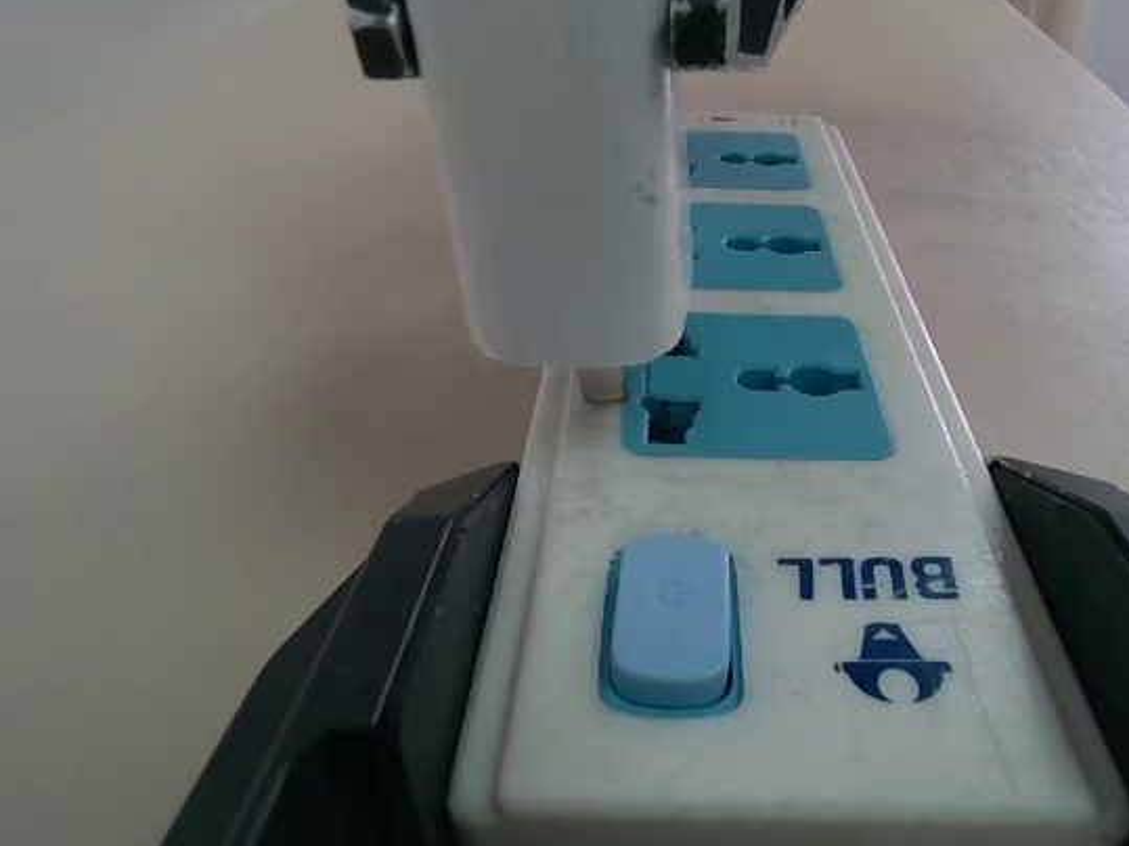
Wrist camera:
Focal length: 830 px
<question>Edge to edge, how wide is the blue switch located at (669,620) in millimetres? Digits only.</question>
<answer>13</answer>
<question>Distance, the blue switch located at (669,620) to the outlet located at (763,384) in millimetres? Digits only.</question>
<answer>47</answer>
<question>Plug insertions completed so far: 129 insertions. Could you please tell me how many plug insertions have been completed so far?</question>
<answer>So far, 129 insertions have been completed.</answer>
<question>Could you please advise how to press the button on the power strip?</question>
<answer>Gently, straight down</answer>
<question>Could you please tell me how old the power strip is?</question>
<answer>I'm sorry, but the photo can't tell me how old the power strip is.</answer>
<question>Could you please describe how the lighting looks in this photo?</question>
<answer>Soft and somewhat dim</answer>
